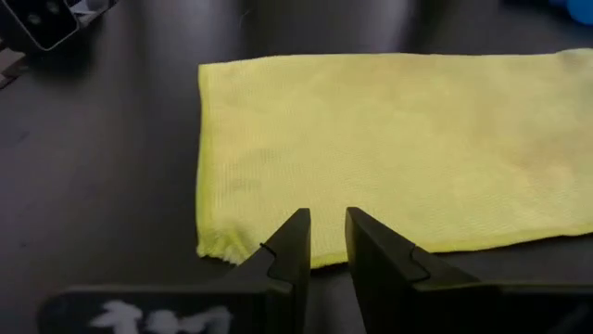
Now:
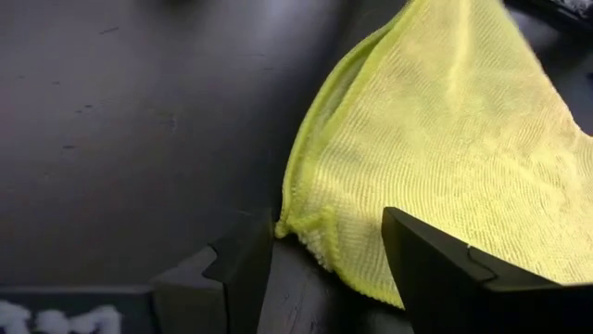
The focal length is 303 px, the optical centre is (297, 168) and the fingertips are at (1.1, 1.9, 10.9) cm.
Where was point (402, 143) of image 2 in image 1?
[284, 155]
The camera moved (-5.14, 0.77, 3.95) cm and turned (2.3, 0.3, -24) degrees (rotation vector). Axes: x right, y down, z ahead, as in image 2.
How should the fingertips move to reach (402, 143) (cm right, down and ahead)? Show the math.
In image 1: (284, 155)
Lens distortion: small
Without the rotation = (284, 155) rotated by (-2.3, -0.3, 24) degrees = (286, 162)
Shift in x = 286 - 402 = -116 px
Pixels from centre = 286 - 297 = -11 px
Depth = (focal length * move right - pixels from centre * move ahead) / shift = (303 * (-5.14) - (-11) * 3.95) / (-116) = (-1557.42 - (-43.45)) / (-116) = -1513.97 / (-116) = 13.1 cm
Right of the camera = (x - centre x) * depth / focal length = (402 - 297) * 13.1 / 303 = 4.5 cm
Down from the camera = (y - centre y) * depth / focal length = (143 - 168) * 13.1 / 303 = -1.1 cm
Offset = (right, down, depth) - fingertips = (4.5, -1.1, 13.1) - (1.1, 1.9, 10.9) = (3.4, -3.0, 2.2) cm
Would the fingertips close on that exact spot? no
